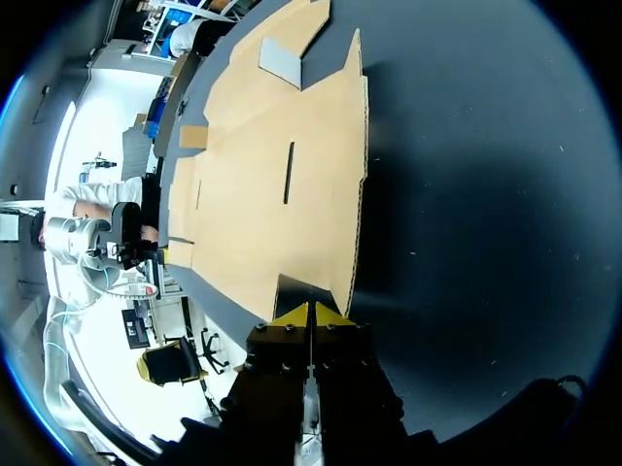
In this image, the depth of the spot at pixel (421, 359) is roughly 75 millimeters.
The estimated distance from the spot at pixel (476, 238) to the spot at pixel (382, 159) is 58 millimeters.
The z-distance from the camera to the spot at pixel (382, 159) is 93 millimeters.
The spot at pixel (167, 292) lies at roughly 1091 millimeters from the camera.
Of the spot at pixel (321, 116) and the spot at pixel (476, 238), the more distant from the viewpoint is the spot at pixel (321, 116).
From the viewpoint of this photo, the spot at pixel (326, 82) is 115 millimeters away.
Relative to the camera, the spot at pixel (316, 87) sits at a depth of 121 millimeters.
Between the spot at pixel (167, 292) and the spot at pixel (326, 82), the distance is 1486 millimeters.
